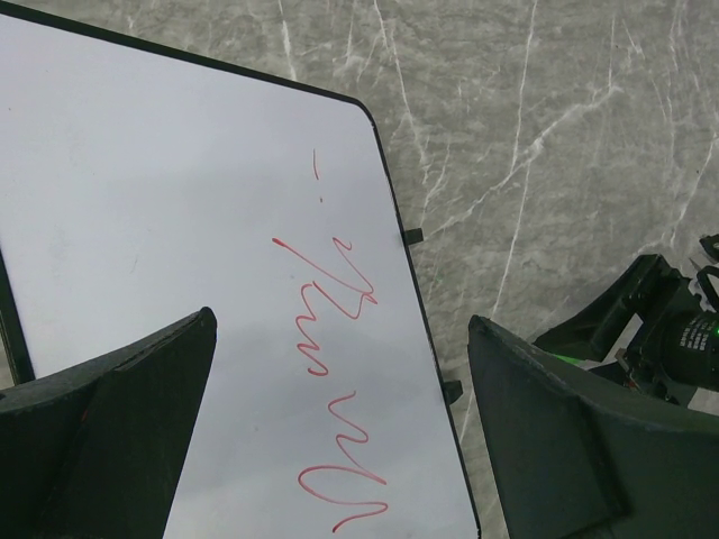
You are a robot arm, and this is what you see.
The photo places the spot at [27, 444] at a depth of 67 millimeters.
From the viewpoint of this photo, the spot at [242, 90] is 271 millimeters away.
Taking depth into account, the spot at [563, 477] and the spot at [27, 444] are 90 millimeters apart.
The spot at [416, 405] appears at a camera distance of 353 millimeters.
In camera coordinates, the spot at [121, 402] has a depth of 93 millimeters.
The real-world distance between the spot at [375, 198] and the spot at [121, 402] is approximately 298 millimeters.
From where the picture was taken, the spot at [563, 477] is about 79 millimeters away.
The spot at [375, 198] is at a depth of 369 millimeters.
